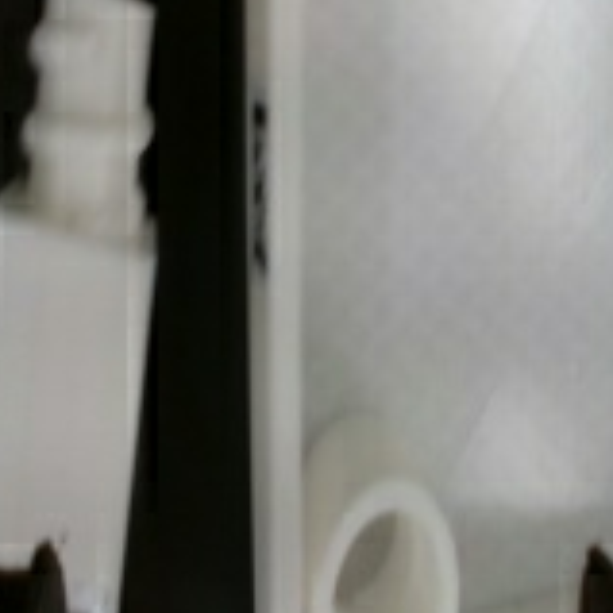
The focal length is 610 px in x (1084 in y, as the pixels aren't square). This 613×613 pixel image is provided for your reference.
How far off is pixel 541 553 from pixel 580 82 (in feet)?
0.245

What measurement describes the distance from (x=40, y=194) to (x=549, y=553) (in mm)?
146

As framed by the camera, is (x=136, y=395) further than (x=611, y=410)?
No

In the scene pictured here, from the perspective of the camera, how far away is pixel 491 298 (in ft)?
0.543

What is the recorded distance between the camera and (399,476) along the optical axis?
0.138 metres

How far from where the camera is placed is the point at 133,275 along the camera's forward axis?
0.115 m

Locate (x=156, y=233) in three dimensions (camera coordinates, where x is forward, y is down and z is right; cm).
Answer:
(14.4, -1.0, -3.6)

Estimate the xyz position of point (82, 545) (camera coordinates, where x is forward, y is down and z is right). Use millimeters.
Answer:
(120, 27, -44)

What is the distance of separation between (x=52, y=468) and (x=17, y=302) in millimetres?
19

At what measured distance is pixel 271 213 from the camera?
0.121m

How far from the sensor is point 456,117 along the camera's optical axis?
0.157 m

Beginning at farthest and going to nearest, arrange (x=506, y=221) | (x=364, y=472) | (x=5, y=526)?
(x=506, y=221)
(x=364, y=472)
(x=5, y=526)

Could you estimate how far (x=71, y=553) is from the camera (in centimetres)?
11.9

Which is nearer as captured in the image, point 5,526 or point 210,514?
point 5,526

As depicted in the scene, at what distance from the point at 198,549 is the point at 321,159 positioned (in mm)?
65

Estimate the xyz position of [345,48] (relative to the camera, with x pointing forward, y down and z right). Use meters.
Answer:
(0.149, -0.036, 0.009)

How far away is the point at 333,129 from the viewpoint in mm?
151

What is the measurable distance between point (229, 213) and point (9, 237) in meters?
0.053

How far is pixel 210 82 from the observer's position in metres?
0.143

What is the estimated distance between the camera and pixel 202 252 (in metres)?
0.148

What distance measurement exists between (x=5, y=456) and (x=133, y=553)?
0.147ft

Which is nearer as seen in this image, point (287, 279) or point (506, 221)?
point (287, 279)

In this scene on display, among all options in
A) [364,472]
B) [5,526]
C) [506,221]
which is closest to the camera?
[5,526]
